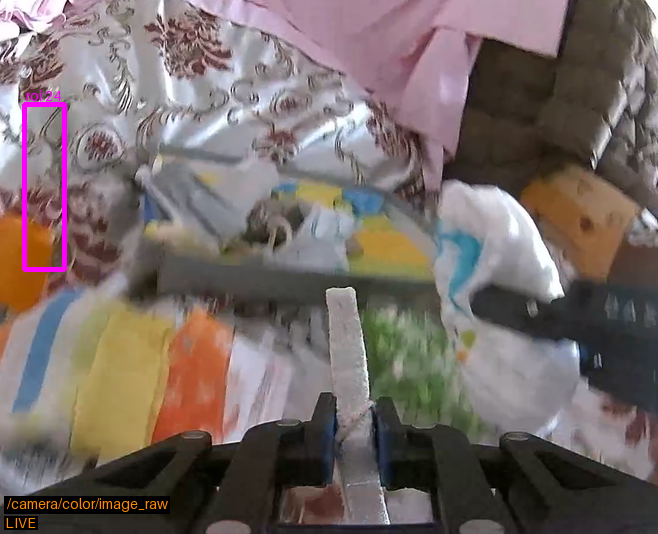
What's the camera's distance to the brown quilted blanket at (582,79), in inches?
26
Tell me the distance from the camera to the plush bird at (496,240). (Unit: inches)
8
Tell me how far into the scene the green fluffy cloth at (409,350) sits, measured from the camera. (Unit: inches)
13
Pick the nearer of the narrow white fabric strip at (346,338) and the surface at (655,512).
surface at (655,512)
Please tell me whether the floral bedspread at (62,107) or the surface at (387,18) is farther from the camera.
surface at (387,18)
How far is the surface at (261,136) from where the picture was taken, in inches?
22
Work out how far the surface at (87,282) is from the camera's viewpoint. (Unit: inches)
12
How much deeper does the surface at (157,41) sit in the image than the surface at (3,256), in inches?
13
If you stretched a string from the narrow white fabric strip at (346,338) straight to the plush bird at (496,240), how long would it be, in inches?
4
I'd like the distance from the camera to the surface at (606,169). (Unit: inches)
28
